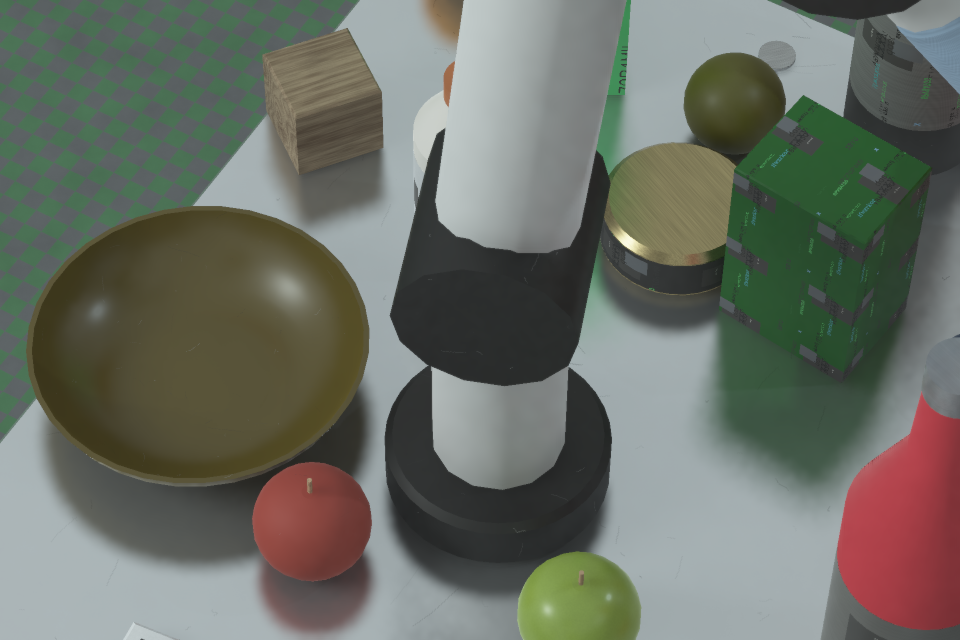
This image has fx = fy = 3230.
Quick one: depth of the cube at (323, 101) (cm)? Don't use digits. one hundred seventy-seven centimetres
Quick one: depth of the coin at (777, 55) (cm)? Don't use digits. one hundred eighty-five centimetres
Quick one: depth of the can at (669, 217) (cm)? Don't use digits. one hundred seventy-four centimetres
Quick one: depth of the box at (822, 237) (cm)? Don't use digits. one hundred sixty-four centimetres
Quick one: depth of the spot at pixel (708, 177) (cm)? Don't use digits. one hundred seventy-six centimetres
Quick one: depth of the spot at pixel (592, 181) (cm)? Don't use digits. one hundred fifty-three centimetres
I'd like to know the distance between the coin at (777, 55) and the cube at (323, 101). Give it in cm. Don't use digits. twenty-seven centimetres
